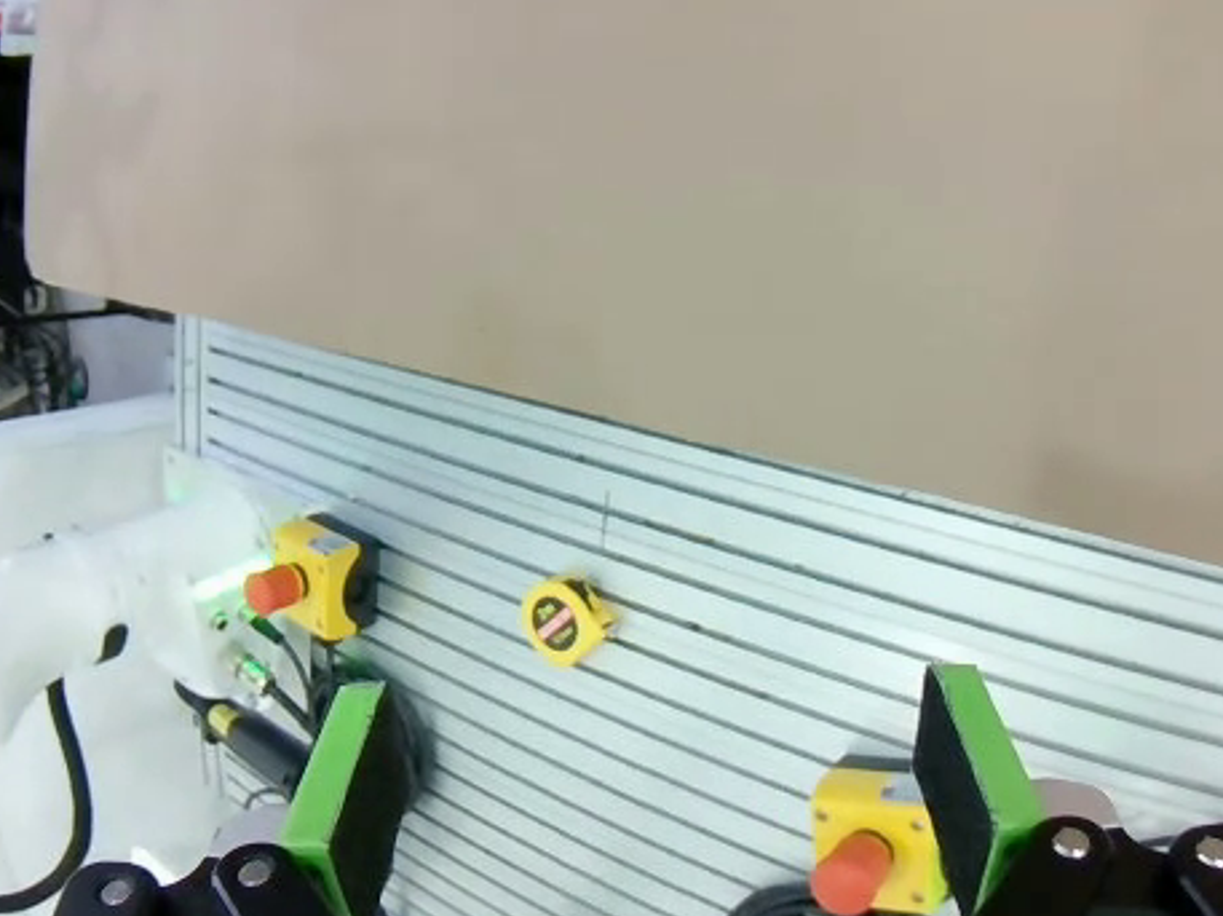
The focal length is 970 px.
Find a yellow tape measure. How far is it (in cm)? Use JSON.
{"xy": [566, 612], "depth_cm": 65.1}
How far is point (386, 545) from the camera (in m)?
0.769
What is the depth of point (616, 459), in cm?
63.1
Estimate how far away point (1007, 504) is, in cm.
36.7
